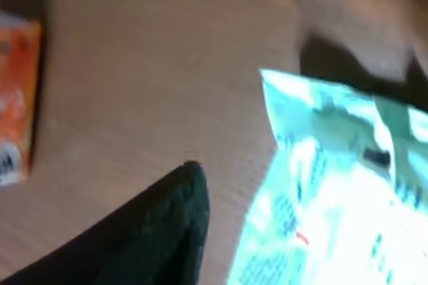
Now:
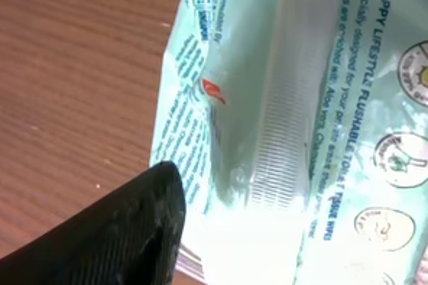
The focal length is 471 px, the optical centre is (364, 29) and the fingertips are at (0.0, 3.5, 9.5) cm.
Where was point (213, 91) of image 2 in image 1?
[301, 239]
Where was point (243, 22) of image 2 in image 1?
[329, 200]
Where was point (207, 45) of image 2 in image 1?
[301, 208]
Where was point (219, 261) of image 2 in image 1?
out of view
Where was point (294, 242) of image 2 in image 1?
out of view
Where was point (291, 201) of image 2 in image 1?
out of view
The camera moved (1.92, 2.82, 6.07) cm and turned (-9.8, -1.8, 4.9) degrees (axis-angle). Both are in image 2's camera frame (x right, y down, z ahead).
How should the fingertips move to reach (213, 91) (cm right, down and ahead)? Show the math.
In image 1: (301, 239)
Lens distortion: small
With the camera's turn undone = (301, 239) rotated by (9.8, 1.8, -4.9) degrees = (333, 152)
Shift in x = 333 - 213 = 120 px
Pixels from centre = 333 - 364 = -31 px
Depth = (focal length × move right - pixels from centre × move ahead) / shift = (471 × 1.92 - (-31) × 6.07) / 120 = (904.32 - (-188.17)) / 120 = 1092.49 / 120 = 9.1 cm
Right of the camera = (x - centre x) × depth / focal length = (213 - 364) × 9.1 / 471 = -2.9 cm
Down from the camera = (y - centre y) × depth / focal length = (91 - 29) × 9.1 / 471 = 1.2 cm
From the fingertips = (right, down, depth) - fingertips = (-2.9, 1.2, 9.1) - (0.0, 3.5, 9.5) = (-2.9, -2.3, -0.4) cm
Between the fingers? no
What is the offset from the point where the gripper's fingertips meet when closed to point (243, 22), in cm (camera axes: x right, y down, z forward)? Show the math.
In image 1: (329, 200)
Lens distortion: small
With the camera's turn undone = (329, 200) rotated by (9.8, 1.8, -4.9) degrees = (356, 115)
Shift in x = 356 - 243 = 113 px
Pixels from centre = 356 - 364 = -8 px
Depth = (focal length × move right - pixels from centre × move ahead) / shift = (471 × 1.92 - (-8) × 6.07) / 113 = (904.32 - (-48.56)) / 113 = 952.88 / 113 = 8.4 cm
Right of the camera = (x - centre x) × depth / focal length = (243 - 364) × 8.4 / 471 = -2.2 cm
Down from the camera = (y - centre y) × depth / focal length = (22 - 29) × 8.4 / 471 = -0.1 cm
From the fingertips = (right, down, depth) - fingertips = (-2.2, -0.1, 8.4) - (0.0, 3.5, 9.5) = (-2.2, -3.6, -1.1) cm
Between the fingers? no
